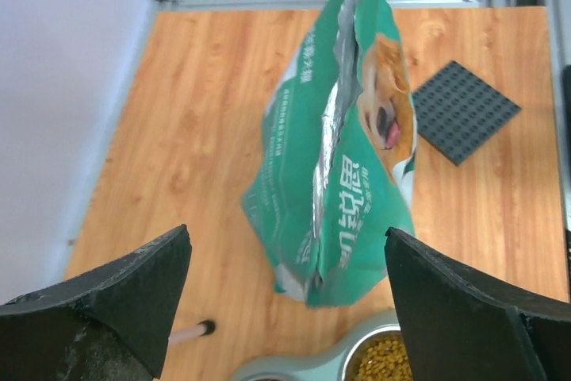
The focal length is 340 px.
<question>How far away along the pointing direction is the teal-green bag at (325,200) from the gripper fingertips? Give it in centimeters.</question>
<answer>0.8 centimeters.</answer>
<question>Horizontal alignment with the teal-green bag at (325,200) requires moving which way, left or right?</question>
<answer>Right.</answer>
